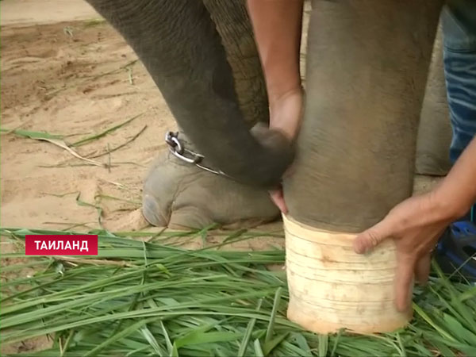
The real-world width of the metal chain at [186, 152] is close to 0.03 m.
